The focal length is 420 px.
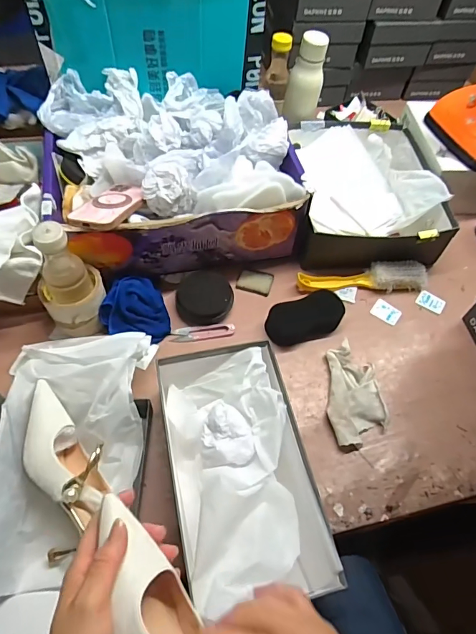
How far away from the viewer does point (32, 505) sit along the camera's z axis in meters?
0.500

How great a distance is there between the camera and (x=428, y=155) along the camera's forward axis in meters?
0.789

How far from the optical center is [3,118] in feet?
2.447

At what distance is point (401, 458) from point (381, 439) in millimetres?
35

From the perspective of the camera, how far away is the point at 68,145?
2.169 ft

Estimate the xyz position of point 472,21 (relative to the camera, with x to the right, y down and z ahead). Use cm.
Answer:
(51.1, -64.5, 90.8)

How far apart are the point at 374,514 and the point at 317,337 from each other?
265 millimetres

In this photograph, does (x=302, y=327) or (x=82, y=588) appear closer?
(x=82, y=588)

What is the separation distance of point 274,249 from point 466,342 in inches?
13.97

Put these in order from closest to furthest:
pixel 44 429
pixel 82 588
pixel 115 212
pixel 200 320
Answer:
1. pixel 82 588
2. pixel 44 429
3. pixel 115 212
4. pixel 200 320

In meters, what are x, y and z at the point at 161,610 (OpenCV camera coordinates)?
(-0.065, 0.249, 0.353)

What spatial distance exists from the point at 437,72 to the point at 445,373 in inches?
31.07

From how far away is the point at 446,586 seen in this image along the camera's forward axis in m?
0.873

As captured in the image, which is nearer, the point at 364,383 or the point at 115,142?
the point at 364,383

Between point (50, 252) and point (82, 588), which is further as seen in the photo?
point (50, 252)

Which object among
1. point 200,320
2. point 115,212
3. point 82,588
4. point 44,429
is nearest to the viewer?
point 82,588

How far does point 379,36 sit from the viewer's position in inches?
35.77

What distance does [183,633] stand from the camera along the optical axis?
0.350 meters

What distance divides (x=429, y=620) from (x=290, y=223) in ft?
3.091

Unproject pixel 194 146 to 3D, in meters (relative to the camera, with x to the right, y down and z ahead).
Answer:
(-0.069, -0.272, 0.664)

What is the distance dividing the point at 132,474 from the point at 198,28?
0.677 metres

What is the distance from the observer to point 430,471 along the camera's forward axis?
56.5 centimetres

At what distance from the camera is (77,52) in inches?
26.56
